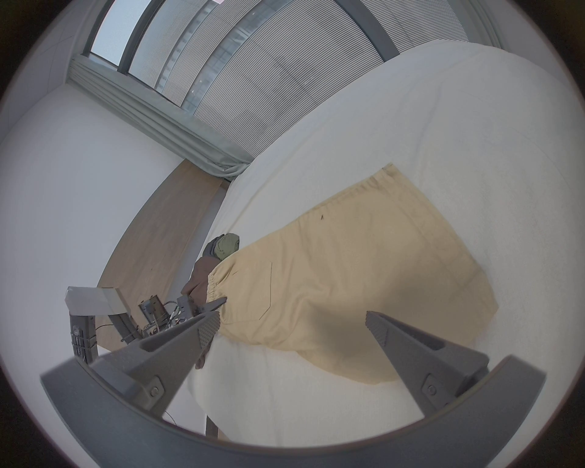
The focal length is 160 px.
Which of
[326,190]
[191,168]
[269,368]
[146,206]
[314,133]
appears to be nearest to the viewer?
[269,368]

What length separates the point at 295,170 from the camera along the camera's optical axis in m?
0.493

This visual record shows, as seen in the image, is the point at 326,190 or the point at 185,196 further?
the point at 185,196

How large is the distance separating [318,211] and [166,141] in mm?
1435

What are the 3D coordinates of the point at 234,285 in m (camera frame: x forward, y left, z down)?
(0.341, 0.130, 0.117)

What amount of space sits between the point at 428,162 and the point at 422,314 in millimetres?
212

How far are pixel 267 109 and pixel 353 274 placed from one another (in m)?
1.297

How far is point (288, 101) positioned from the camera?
94.4cm

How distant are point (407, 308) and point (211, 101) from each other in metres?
1.533

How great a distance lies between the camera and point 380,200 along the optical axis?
0.218 meters

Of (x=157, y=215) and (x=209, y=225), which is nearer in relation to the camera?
(x=157, y=215)

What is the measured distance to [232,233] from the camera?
2.077ft

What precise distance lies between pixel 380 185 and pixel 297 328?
249 mm

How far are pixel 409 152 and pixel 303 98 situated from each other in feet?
3.645

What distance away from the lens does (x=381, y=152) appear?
26.1 cm

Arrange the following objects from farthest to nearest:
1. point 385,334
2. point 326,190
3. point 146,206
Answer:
point 146,206 > point 326,190 > point 385,334

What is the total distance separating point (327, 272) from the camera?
0.733 feet

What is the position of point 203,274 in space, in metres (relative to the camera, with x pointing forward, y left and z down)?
(0.508, 0.311, 0.143)

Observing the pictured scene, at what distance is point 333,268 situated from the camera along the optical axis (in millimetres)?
222

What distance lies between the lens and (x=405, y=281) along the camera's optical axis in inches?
5.78

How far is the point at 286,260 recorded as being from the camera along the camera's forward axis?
0.939ft

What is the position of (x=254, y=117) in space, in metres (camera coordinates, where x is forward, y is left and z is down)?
(1.033, 0.283, -0.906)
